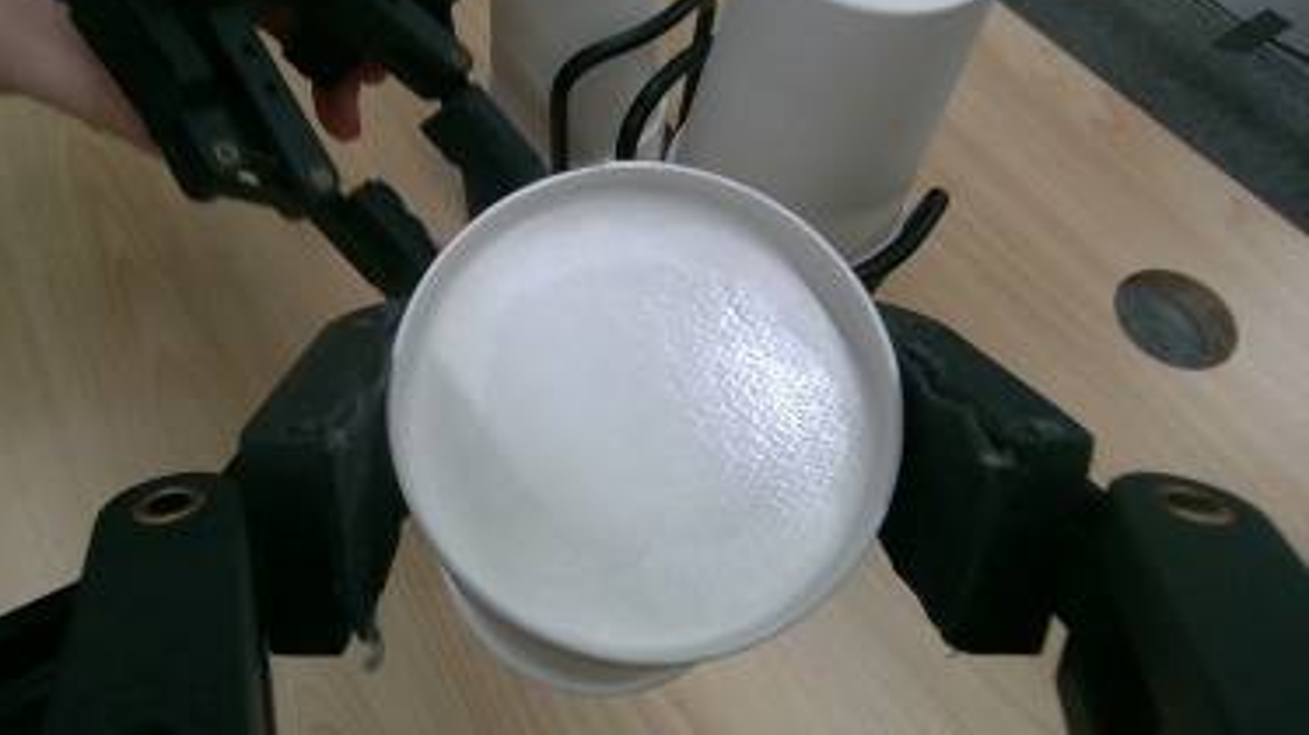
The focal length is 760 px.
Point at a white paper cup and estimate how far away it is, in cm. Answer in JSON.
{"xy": [645, 397], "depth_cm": 7.9}
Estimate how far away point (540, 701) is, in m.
0.27
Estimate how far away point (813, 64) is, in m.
0.18
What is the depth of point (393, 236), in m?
0.19
